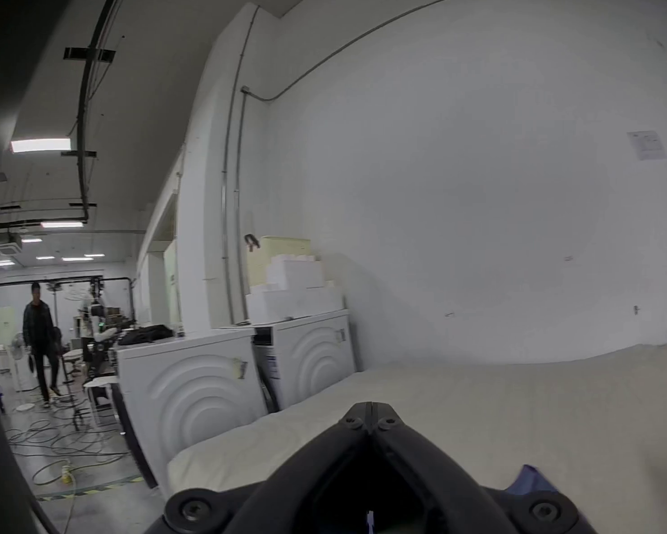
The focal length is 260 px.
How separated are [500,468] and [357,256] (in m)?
1.400

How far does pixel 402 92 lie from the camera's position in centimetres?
141.8

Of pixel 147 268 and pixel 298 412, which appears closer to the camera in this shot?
pixel 298 412

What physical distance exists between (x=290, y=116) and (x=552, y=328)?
8.584 ft

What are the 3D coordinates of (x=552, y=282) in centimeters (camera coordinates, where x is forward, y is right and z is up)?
(86.8, 98.9, -4.3)

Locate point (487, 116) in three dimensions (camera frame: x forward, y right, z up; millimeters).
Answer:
(1067, 789, 854)

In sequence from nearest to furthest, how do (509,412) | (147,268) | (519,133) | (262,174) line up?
1. (509,412)
2. (519,133)
3. (262,174)
4. (147,268)

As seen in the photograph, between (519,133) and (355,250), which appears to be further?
(355,250)

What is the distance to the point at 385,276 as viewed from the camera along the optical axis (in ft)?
4.885

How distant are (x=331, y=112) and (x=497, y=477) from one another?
7.500 feet

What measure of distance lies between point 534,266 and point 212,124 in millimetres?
2647

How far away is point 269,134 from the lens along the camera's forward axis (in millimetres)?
2408

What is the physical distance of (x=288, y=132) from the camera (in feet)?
7.198

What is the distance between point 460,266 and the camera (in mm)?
1186

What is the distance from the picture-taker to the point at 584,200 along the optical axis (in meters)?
0.756

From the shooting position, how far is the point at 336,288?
158.7 cm

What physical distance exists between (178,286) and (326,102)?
2.168 metres

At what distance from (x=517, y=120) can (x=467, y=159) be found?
1.206 feet

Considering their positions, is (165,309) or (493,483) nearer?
(493,483)

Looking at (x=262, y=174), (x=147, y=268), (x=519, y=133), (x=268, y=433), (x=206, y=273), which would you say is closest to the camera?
(x=268, y=433)

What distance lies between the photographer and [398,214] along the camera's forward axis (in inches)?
56.45

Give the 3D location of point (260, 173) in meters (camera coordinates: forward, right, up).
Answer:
(2.306, -0.707, 0.897)

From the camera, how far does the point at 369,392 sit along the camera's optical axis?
0.952 m
